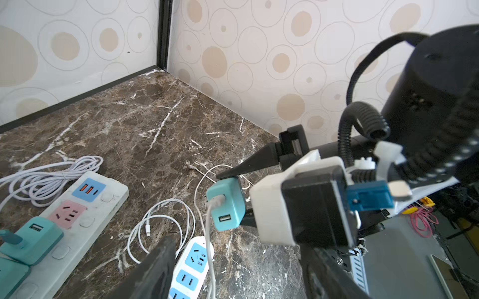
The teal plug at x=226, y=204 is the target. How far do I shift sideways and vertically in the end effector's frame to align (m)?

left 0.011 and down 0.028

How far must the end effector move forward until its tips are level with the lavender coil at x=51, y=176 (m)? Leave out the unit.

0.179

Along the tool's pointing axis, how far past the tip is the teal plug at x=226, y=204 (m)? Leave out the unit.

0.057

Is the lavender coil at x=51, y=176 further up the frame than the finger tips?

Yes.

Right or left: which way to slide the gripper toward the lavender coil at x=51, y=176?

left

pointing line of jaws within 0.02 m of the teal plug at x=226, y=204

No.

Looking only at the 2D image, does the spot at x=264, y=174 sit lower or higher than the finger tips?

Higher.

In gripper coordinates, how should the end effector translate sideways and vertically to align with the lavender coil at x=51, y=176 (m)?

left 0.327 and down 0.084

